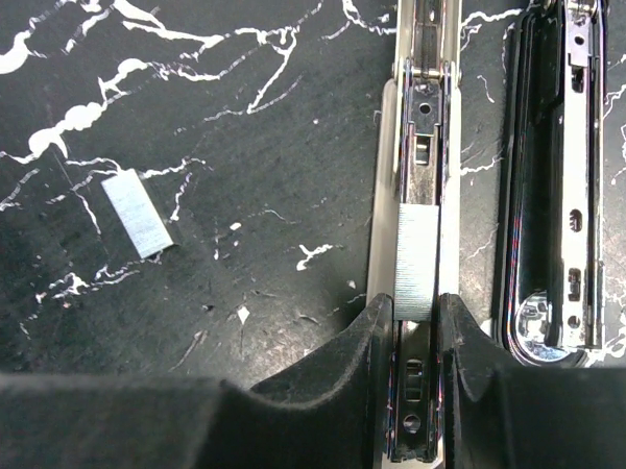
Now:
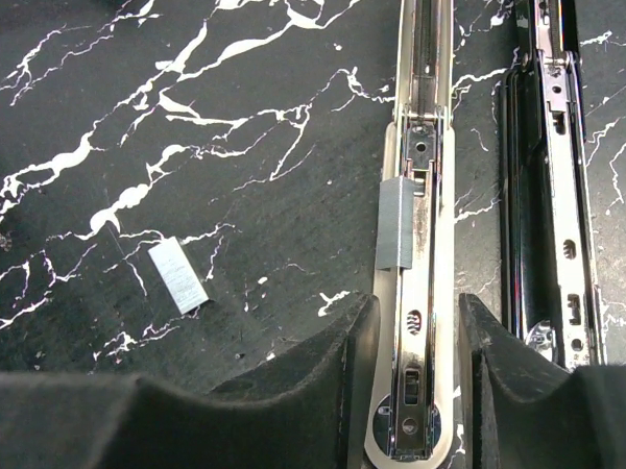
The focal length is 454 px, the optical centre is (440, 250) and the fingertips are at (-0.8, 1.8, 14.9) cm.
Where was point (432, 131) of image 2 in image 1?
[438, 91]
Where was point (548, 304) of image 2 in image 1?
[546, 276]
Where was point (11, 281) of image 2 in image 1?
out of view
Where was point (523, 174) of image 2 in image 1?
[530, 133]
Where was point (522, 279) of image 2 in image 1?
[519, 247]
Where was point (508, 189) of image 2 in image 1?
[513, 147]
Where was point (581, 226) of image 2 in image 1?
[590, 198]
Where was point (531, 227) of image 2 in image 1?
[533, 191]
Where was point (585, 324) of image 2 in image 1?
[584, 301]
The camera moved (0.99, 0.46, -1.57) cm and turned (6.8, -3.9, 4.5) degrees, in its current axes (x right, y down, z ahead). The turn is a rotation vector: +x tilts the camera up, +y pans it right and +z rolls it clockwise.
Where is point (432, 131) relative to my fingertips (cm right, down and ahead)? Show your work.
Match in image 1: (438, 91)
Lens distortion: small
Without the rotation = (438, 91) rotated by (-6.8, 3.9, -4.5) degrees = (458, 149)
Parallax in x = 458 - 432 = 26 px
Pixels from centre = 458 - 440 = 18 px
Depth = (focal length * move right - pixels from centre * move ahead) / parallax = (454 * 0.99 - 18 * (-1.57)) / 26 = (449.46 - (-28.26)) / 26 = 477.72 / 26 = 18.4 cm
Right of the camera = (x - centre x) * depth / focal length = (432 - 440) * 18.4 / 454 = -0.3 cm
Down from the camera = (y - centre y) * depth / focal length = (131 - 250) * 18.4 / 454 = -4.8 cm
From the fingertips = (right, down, depth) - fingertips = (-0.3, -4.8, 18.4) - (-0.8, 1.8, 14.9) = (0.5, -6.6, 3.5) cm
If I closed now, would that point be between the fingertips? no
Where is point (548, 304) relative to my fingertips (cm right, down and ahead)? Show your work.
Match in image 1: (546, 276)
Lens distortion: small
Without the rotation = (546, 276) rotated by (-6.8, 3.9, -4.5) degrees = (585, 322)
Parallax in x = 585 - 548 = 37 px
Pixels from centre = 585 - 440 = 145 px
Depth = (focal length * move right - pixels from centre * move ahead) / parallax = (454 * 0.99 - 145 * (-1.57)) / 37 = (449.46 - (-227.65)) / 37 = 677.11 / 37 = 18.3 cm
Right of the camera = (x - centre x) * depth / focal length = (548 - 440) * 18.3 / 454 = 4.4 cm
Down from the camera = (y - centre y) * depth / focal length = (304 - 250) * 18.3 / 454 = 2.2 cm
From the fingertips = (right, down, depth) - fingertips = (4.4, 2.2, 18.3) - (-0.8, 1.8, 14.9) = (5.2, 0.4, 3.4) cm
If I closed now, would that point be between the fingertips? no
